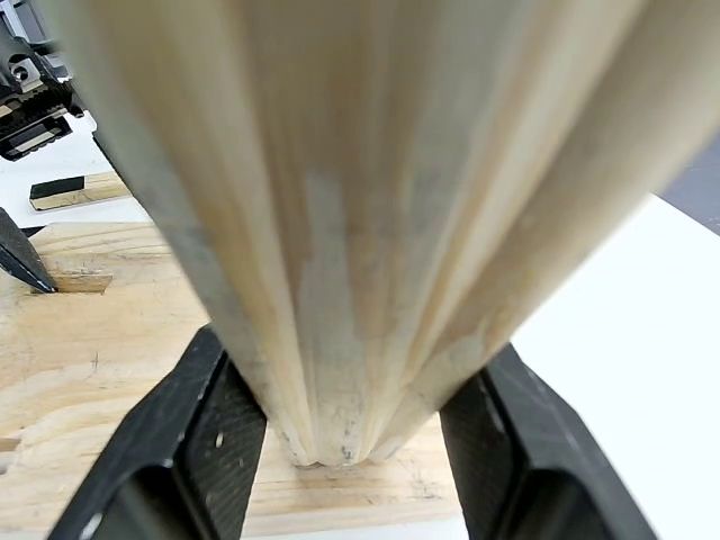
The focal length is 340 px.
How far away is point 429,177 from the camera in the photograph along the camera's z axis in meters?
0.12
